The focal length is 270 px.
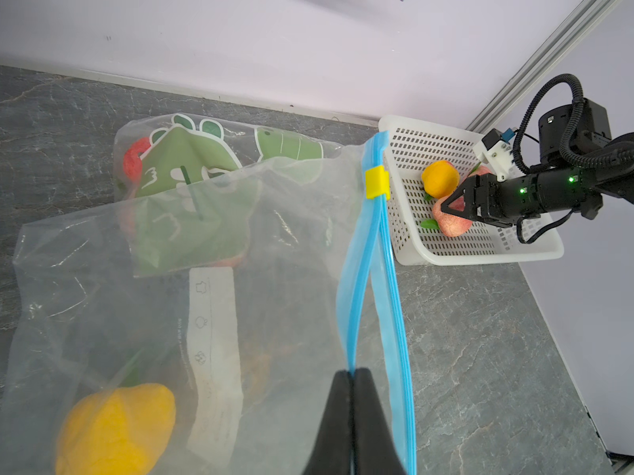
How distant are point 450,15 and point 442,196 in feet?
1.002

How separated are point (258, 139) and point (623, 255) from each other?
0.654m

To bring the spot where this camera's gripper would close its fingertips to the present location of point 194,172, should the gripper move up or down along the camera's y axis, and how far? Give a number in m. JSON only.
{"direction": "up", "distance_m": 0.120}

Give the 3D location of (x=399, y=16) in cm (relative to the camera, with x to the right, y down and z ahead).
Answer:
(14.5, -36.3, 44.8)

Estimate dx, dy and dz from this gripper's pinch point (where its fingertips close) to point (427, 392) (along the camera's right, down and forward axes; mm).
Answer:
(152, 162, 281)

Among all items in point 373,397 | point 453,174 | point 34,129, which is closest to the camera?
point 373,397

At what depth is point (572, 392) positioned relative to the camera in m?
0.451

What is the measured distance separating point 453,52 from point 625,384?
2.220ft

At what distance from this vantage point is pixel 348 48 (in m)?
0.486

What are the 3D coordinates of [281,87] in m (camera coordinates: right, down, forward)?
(-0.066, -0.279, 0.535)

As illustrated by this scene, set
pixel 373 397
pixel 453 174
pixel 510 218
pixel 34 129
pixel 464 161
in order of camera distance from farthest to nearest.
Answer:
pixel 464 161
pixel 453 174
pixel 34 129
pixel 510 218
pixel 373 397

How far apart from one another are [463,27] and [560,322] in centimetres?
59.5

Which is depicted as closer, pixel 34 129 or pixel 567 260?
pixel 34 129

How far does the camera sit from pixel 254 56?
0.485 meters

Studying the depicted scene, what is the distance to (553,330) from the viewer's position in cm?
53.2

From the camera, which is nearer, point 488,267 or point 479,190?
point 479,190

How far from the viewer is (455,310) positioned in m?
0.449

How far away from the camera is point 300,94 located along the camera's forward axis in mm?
552

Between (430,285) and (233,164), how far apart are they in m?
0.366

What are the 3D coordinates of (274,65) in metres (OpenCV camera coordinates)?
(-0.075, -0.298, 0.501)

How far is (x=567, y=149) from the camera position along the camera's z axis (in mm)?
267

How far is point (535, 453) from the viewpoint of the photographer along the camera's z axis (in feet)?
1.253

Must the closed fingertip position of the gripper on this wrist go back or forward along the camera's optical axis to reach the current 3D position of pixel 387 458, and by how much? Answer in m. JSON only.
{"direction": "back", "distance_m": 0.035}

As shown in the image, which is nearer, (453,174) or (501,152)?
(501,152)

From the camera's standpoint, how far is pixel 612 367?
44.6cm

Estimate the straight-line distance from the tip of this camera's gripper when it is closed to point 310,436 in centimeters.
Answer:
27.4

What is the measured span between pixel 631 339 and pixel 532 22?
0.589 m
